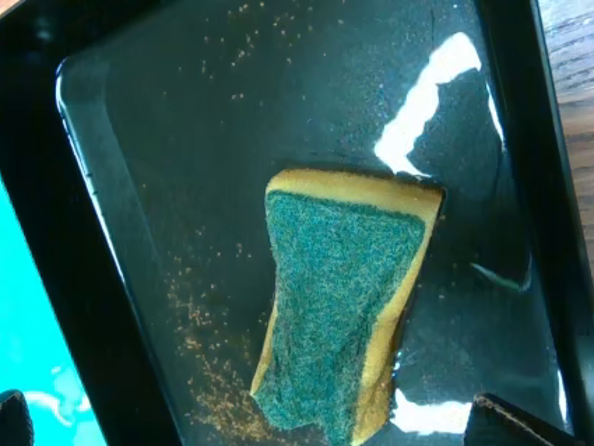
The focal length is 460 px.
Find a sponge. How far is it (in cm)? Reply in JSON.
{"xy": [351, 221], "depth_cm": 13.5}
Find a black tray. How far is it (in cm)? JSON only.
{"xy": [102, 104], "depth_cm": 19.7}
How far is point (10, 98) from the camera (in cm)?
18.5
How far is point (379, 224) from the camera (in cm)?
13.2
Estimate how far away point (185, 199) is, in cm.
19.4
